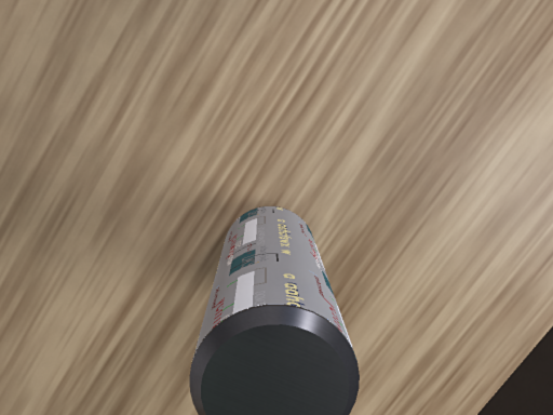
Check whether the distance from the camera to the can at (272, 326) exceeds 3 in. yes
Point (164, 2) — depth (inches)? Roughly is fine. 9 in
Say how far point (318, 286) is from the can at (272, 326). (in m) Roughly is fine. 0.03 m
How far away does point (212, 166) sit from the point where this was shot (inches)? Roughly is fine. 10 in
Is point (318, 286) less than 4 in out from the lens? no
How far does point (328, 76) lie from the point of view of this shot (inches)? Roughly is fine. 10 in
